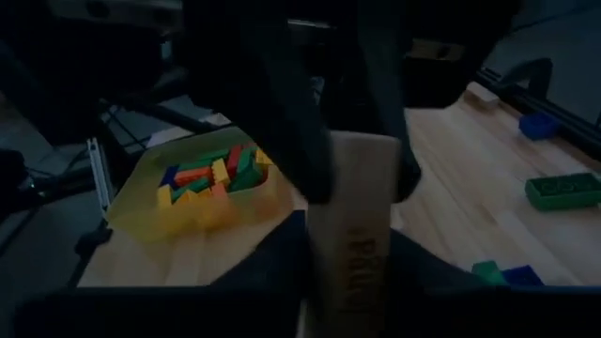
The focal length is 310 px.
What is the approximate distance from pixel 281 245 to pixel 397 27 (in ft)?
0.267

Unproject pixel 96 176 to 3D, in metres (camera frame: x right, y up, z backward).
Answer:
(-0.389, -0.010, -0.569)

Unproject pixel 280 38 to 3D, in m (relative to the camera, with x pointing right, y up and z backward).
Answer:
(-0.006, 0.037, -0.085)

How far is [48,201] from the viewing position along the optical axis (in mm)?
655

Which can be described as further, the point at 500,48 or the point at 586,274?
the point at 500,48

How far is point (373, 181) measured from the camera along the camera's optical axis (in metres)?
0.072

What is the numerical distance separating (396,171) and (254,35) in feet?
0.174

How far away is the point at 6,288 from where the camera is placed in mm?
477

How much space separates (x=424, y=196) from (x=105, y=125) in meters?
0.584

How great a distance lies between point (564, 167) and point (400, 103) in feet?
1.394

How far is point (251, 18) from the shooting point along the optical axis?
0.086 m

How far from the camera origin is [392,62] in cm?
9.3

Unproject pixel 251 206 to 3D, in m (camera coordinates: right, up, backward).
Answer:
(-0.073, -0.049, -0.427)

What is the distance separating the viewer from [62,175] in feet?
2.222

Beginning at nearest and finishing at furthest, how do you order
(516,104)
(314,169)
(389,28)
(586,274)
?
(314,169), (389,28), (586,274), (516,104)

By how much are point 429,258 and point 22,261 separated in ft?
2.279

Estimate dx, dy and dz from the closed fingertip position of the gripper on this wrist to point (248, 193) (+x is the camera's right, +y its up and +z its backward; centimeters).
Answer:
(-8.4, -1.2, -30.2)

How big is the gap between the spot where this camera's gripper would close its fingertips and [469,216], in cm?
31.8

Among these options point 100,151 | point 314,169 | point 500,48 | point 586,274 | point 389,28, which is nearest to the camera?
point 314,169

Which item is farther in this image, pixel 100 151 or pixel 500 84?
pixel 100 151

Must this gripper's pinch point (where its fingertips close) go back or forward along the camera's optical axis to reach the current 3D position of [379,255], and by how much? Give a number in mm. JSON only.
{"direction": "back", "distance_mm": 35}

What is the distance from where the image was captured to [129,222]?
454mm

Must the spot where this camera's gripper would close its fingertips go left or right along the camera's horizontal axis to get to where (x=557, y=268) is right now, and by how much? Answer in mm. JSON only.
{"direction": "right", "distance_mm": 237}

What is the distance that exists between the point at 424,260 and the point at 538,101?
53.7cm

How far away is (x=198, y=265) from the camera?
0.412 metres

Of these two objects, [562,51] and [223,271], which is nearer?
[223,271]

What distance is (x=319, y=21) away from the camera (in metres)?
0.122
